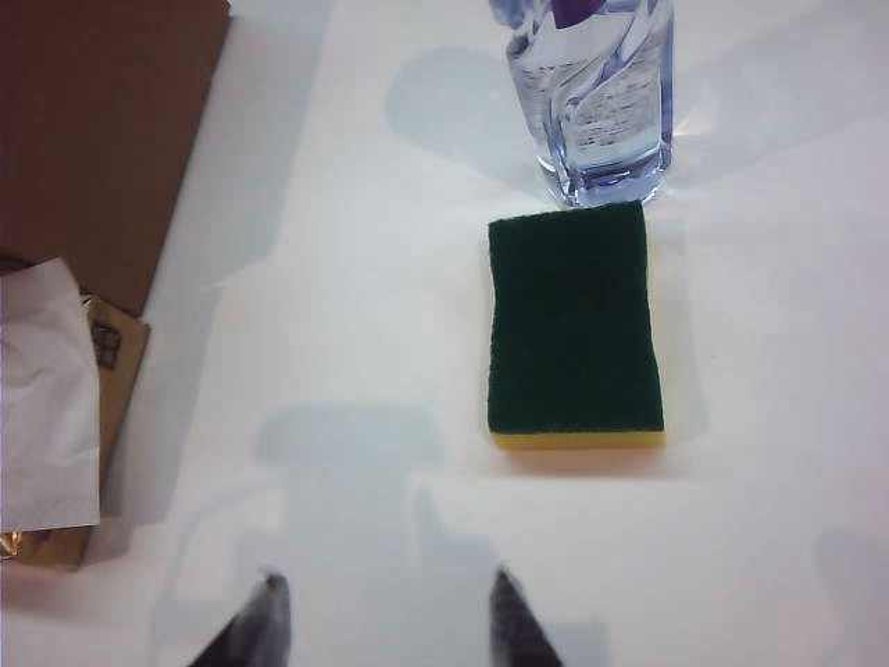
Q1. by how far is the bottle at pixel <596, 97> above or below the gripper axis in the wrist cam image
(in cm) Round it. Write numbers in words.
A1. Up three centimetres

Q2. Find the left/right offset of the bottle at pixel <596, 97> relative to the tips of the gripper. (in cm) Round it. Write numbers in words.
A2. Right six centimetres

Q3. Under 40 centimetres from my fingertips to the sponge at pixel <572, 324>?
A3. Yes

